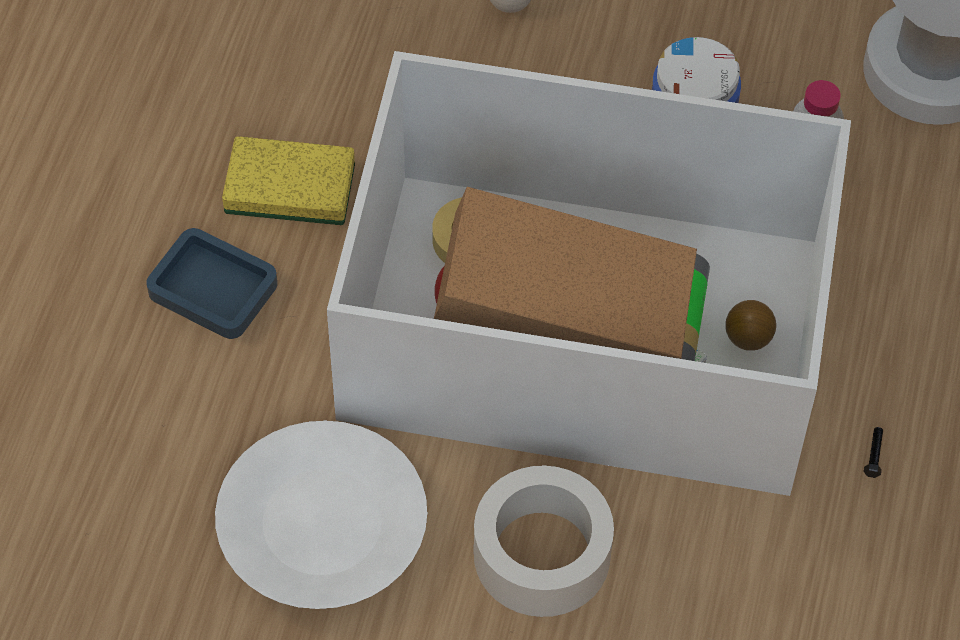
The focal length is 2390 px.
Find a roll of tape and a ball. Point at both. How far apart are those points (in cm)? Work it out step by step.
Roll of tape: at (551, 499), depth ≈ 192.3 cm
Ball: at (750, 325), depth ≈ 199.3 cm
Gap in the image plane ≈ 21.9 cm
Depth gap = 199.3 - 192.3 = 7.0 cm
Distance = √(gap in the image plane² + depth gap²) = √(21.9² + 7.0²) = 23.0 cm
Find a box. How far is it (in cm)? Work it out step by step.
Position in the image: (564, 277)
Edge pixels: (447, 252), (690, 292)
Span in the image = √((690 - 447)² + (292 - 252)²) = 246 px
Actual span ≈ 19.8 cm
Depth = focal length · actual span / span in the image = 2390 · 19.8 / 246 = 192.4 cm
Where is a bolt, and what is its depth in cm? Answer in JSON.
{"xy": [874, 454], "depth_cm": 196.5}
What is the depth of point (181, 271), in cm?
206.3
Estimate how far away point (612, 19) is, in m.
2.22
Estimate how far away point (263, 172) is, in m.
2.09
